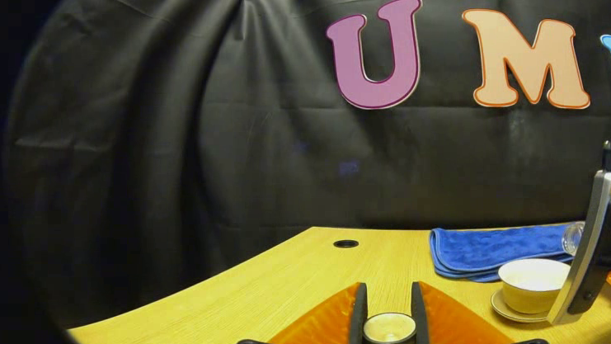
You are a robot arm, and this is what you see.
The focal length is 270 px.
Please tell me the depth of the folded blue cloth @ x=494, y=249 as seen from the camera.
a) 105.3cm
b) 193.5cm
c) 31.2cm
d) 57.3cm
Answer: c)
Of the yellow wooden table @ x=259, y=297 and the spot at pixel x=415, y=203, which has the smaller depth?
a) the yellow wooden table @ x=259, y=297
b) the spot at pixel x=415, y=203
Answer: a)
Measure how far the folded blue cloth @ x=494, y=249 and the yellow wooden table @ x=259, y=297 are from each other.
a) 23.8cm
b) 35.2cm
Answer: b)
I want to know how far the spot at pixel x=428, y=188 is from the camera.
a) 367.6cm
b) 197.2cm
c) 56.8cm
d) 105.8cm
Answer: c)
